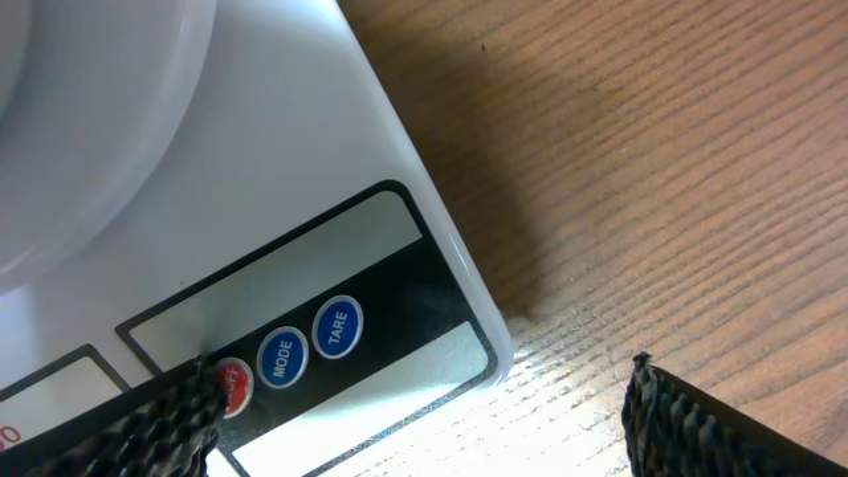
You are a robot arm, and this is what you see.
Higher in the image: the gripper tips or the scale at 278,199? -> The scale at 278,199
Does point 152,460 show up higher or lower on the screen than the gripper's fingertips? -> Lower
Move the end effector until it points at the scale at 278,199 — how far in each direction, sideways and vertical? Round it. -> Left 3 cm; up 4 cm
